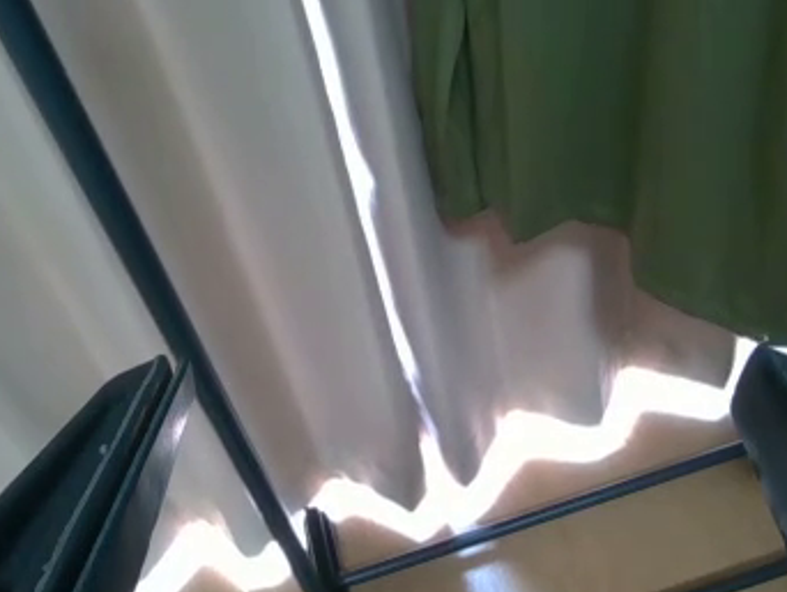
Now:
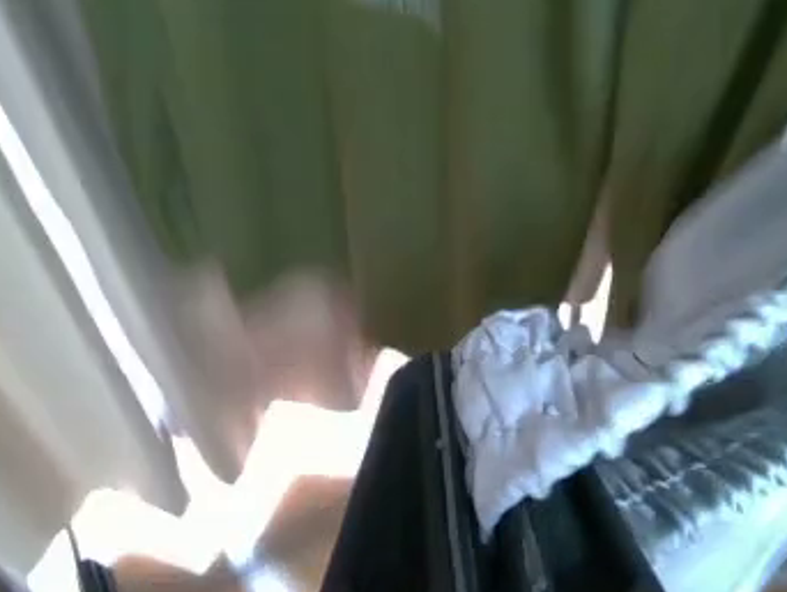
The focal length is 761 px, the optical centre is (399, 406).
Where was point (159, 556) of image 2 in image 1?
[384, 522]
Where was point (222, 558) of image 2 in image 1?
[445, 530]
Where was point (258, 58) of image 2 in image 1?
out of view
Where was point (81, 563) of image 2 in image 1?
[311, 525]
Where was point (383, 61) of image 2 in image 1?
out of view
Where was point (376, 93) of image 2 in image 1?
out of view
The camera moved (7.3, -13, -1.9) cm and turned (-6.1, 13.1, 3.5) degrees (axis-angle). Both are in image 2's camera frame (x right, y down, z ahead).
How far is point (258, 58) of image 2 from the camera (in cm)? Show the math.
Same point in image 1: out of view, so can't triangulate
Depth by eye ≈ 43.0 cm
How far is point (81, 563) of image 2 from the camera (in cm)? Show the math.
Same point in image 1: (311, 525)
Lens distortion: small
Without the rotation = (311, 525) rotated by (6.1, -13.1, -3.5) degrees = (134, 458)
Disparity in y = 458 - 563 = -105 px
Pixels from centre = 458 - 406 = 52 px
Depth = (focal length · move down - pixels from centre · move ahead) / disparity = (761 · (-13) - 52 · (-1.9)) / (-105) = (-9893 - (-98.8)) / (-105) = -9794.2 / (-105) = 93.3 cm
